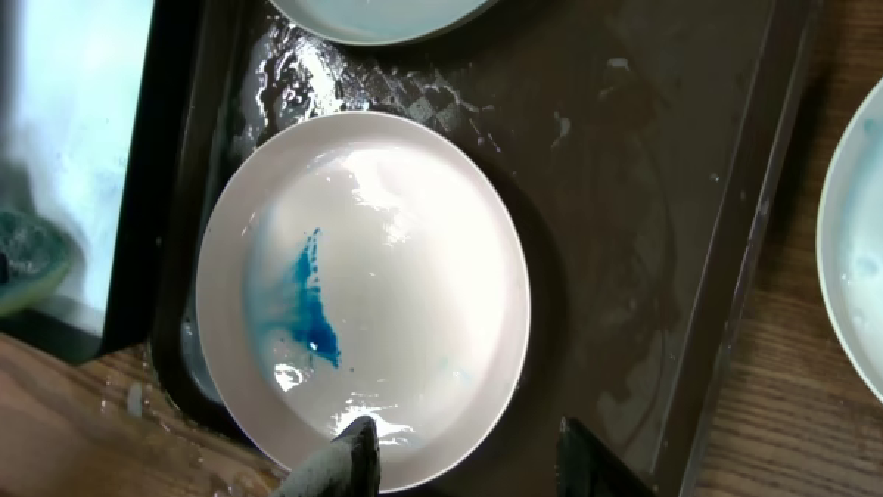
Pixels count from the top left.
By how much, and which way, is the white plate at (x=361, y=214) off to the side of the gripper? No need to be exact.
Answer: Left 6cm.
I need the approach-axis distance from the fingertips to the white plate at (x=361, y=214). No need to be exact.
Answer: 16cm.
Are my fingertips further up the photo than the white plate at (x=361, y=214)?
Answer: No.
